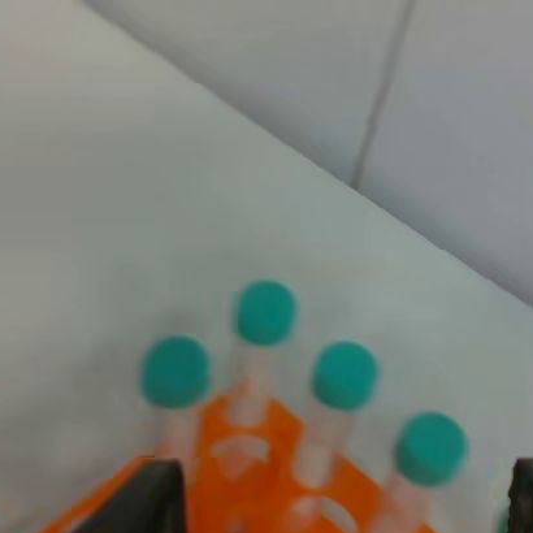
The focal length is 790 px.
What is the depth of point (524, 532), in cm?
12.3
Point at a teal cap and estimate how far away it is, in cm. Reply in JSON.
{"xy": [345, 376], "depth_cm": 23.8}
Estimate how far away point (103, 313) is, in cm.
38.5
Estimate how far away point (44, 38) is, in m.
0.510
